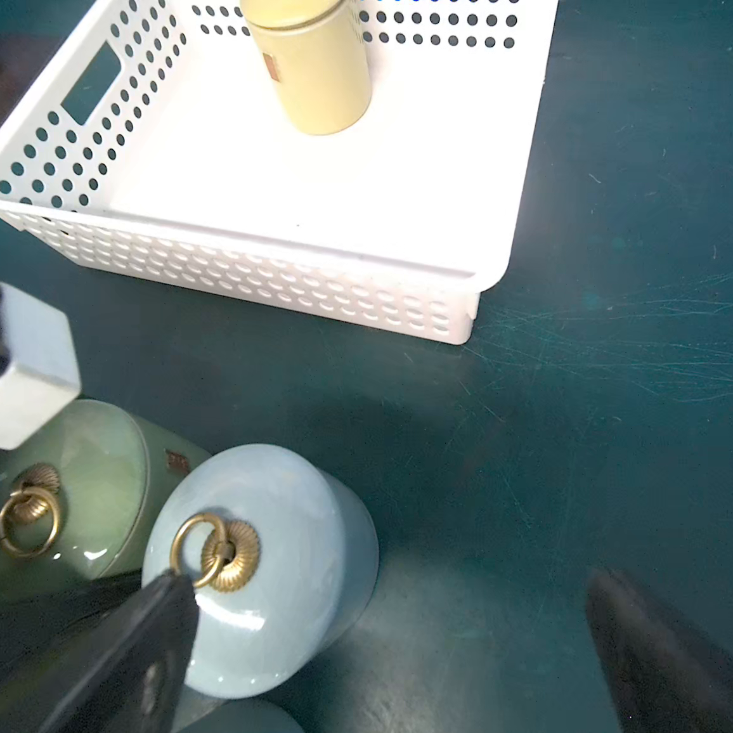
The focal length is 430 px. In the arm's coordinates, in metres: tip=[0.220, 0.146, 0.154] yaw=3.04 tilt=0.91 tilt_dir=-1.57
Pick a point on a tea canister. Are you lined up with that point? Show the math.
Tea canister: pixel (263, 527)
Spot straight below the gripper: (422, 594)
Offset right in the image ≈ -0.055 m
Offset up in the image ≈ 0.023 m
Image right, in the arm's axes = (cos(yaw), sin(yaw)) = (cos(3.04), sin(3.04)) = (-0.995, 0.101)
Image up, in the arm's axes = (-sin(yaw), cos(yaw)) = (-0.101, -0.995)
Move = offset right × image right + offset up × image up = -0.055 × (-0.995, 0.101) + 0.023 × (-0.101, -0.995) = (0.052, -0.028) m
Goal = tip + move = (0.220, 0.146) + (0.052, -0.028) = (0.272, 0.118) m
Length of the move = √(0.052² + (-0.028)²) = 0.059 m
Lined up (within 0.02 m)? 0.059 ≥ 0.02, so no
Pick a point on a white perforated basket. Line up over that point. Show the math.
White perforated basket: pixel (356, 226)
Spot straight below the gripper: (422, 594)
Offset right in the image ≈ -0.042 m
Offset up in the image ≈ 0.232 m
Image right, in the arm's axes = (cos(yaw), sin(yaw)) = (cos(3.04), sin(3.04)) = (-0.995, 0.101)
Image up, in the arm's axes = (-sin(yaw), cos(yaw)) = (-0.101, -0.995)
Move = offset right × image right + offset up × image up = -0.042 × (-0.995, 0.101) + 0.232 × (-0.101, -0.995) = (0.018, -0.235) m
Goal = tip + move = (0.220, 0.146) + (0.018, -0.235) = (0.238, -0.089) m
Length of the move = √(0.018² + (-0.235)²) = 0.236 m
Lined up already (within 0.02 m)? 0.236 ≥ 0.02, so no
